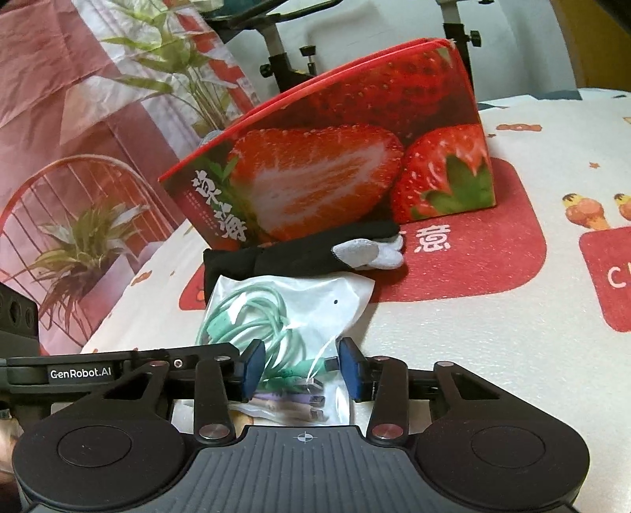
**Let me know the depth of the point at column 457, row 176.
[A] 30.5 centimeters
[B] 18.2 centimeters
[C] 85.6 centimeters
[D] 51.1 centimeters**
B

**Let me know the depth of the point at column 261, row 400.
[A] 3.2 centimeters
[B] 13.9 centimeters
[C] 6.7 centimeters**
B

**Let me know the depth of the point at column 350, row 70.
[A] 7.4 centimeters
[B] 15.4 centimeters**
B

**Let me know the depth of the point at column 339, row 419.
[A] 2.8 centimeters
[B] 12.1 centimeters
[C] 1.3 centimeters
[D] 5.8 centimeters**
B

